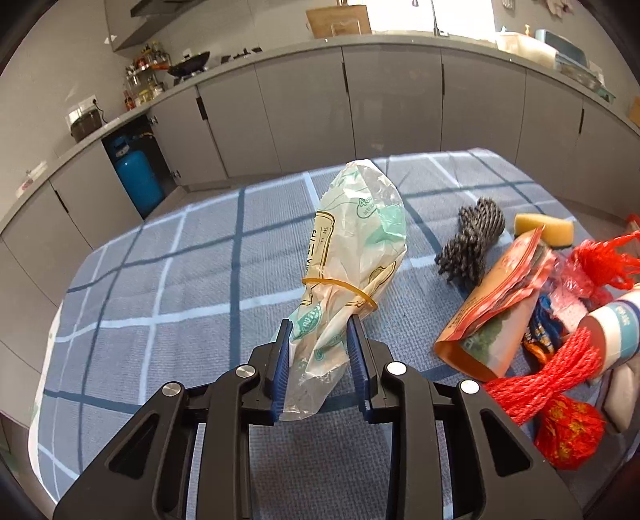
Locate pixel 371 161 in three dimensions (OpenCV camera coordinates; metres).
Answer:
(0.087, -0.162, 0.363)

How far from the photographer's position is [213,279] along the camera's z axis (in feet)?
0.827

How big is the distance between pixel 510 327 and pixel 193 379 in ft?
0.822

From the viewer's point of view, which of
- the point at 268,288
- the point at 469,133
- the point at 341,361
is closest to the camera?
the point at 341,361

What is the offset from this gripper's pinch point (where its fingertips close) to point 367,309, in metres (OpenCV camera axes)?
(0.026, -0.010, -0.006)

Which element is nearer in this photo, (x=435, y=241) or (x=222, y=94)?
(x=435, y=241)

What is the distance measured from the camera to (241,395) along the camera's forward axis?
2.54 inches

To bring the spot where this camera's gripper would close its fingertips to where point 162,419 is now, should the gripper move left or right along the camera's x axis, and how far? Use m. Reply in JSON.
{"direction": "left", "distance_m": 0.041}

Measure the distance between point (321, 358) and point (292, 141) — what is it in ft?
4.092

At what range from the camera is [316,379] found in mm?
115

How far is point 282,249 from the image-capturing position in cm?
26.4

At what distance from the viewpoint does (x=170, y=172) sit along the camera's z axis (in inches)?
57.92

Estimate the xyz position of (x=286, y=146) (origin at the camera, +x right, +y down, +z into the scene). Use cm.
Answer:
(-16.0, -60.8, 118.9)

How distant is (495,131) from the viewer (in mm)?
797

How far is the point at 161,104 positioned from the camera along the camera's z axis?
106.4 cm

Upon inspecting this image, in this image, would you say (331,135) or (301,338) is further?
(331,135)

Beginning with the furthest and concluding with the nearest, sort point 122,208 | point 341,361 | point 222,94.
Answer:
point 122,208 > point 222,94 > point 341,361

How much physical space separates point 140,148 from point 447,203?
1.847 meters

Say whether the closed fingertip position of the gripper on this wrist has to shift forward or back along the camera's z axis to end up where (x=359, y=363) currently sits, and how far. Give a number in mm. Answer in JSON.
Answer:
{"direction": "back", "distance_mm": 49}

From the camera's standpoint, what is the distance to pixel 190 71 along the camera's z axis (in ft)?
3.459

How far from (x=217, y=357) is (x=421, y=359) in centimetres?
16.3

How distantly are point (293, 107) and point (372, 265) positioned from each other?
1173 mm

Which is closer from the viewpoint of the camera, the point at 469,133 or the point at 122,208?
the point at 469,133

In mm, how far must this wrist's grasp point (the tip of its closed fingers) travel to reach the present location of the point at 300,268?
115

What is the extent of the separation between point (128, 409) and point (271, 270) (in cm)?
20.9

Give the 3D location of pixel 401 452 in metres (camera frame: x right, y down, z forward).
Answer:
(0.020, 0.044, 0.042)

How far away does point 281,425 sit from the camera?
145 mm
